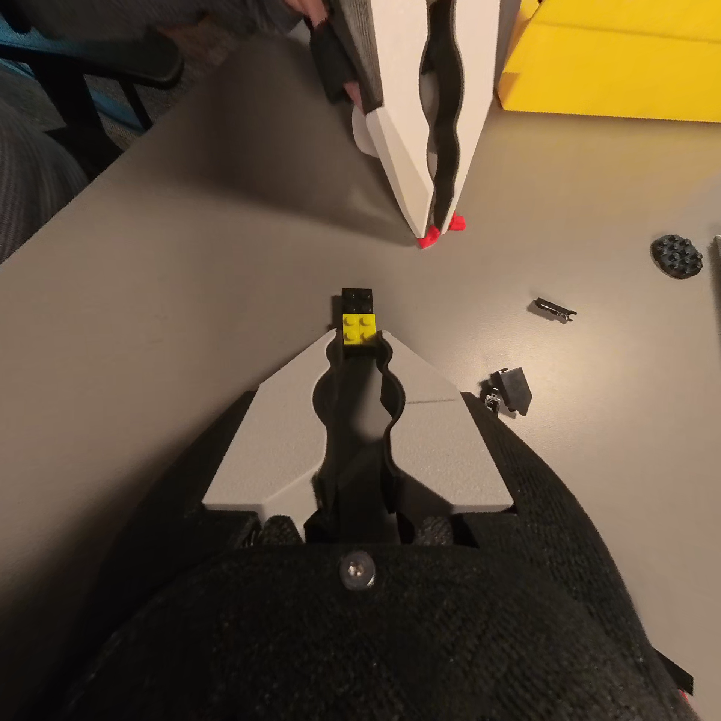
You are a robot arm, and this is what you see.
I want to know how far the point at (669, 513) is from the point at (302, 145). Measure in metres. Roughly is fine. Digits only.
0.29
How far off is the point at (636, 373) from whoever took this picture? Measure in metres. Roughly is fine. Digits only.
0.17
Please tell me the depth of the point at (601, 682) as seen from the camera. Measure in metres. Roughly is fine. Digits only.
0.04
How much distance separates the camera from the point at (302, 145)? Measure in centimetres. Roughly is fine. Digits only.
19
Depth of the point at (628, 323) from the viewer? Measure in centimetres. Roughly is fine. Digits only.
18
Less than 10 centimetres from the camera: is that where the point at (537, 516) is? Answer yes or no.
yes
